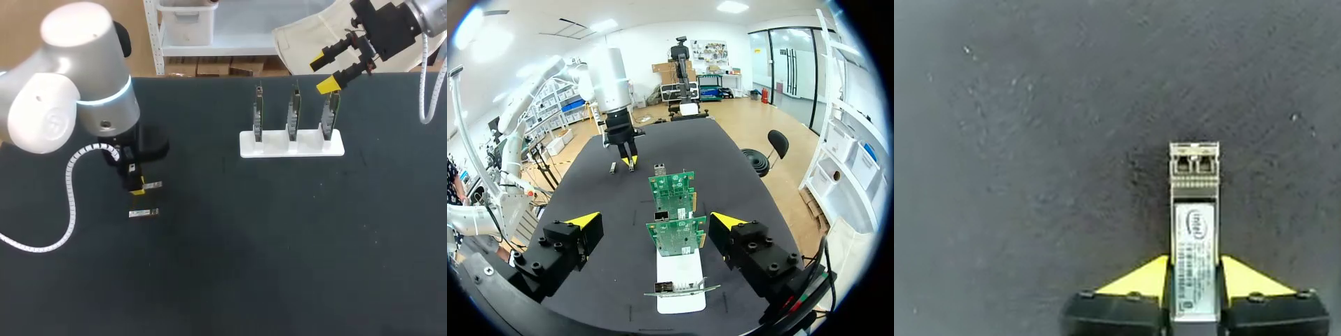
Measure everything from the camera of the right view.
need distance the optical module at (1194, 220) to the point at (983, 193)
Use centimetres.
7.7
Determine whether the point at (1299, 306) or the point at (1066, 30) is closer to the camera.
point at (1299, 306)
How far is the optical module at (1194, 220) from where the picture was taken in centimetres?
10.3
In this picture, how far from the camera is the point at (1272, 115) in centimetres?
10.1
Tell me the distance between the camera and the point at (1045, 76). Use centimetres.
11.7
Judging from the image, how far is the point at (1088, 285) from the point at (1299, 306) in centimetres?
7.0
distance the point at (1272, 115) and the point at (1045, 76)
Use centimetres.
7.8
